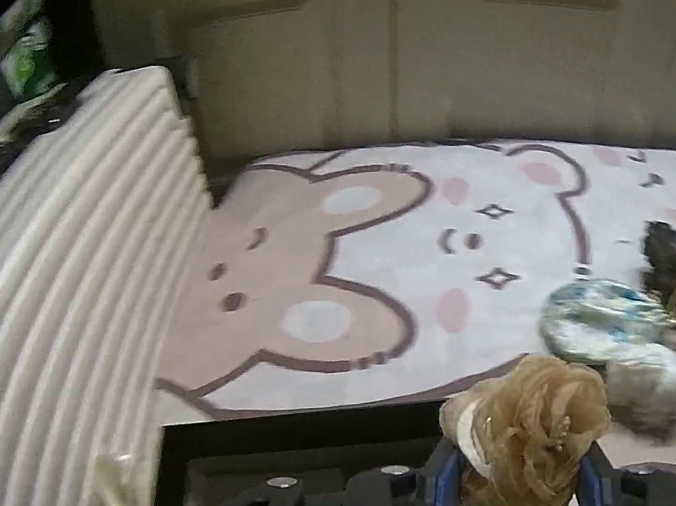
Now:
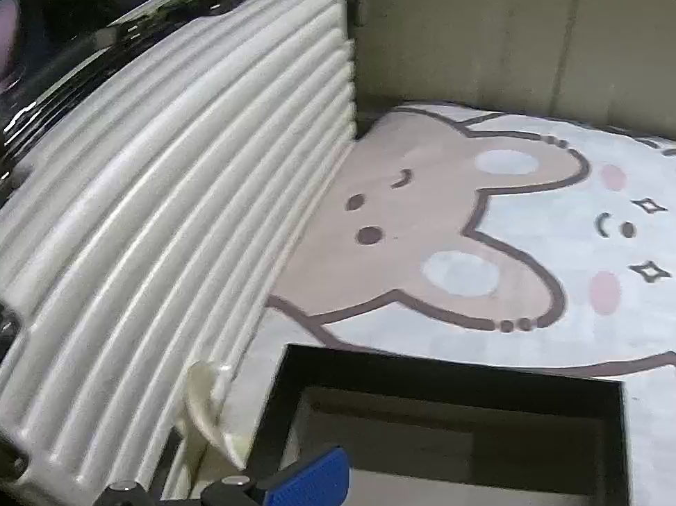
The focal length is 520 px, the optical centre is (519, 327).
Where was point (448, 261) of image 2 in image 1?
[304, 311]
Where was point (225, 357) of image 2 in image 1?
[127, 446]
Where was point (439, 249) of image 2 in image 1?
[295, 301]
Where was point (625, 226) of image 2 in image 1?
[471, 238]
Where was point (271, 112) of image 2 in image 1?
[118, 212]
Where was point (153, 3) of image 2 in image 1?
[1, 127]
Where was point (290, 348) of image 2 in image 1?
[166, 429]
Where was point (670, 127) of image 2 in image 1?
[510, 126]
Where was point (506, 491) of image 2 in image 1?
out of view
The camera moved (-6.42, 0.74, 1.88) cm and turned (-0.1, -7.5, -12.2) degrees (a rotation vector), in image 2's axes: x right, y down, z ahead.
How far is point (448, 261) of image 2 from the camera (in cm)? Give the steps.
Same point in image 1: (304, 311)
Lens distortion: too large to triangulate
Estimated depth ≈ 42.7 cm
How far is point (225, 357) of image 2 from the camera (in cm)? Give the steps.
Same point in image 1: (127, 446)
Lens distortion: too large to triangulate
Estimated depth ≈ 33.6 cm
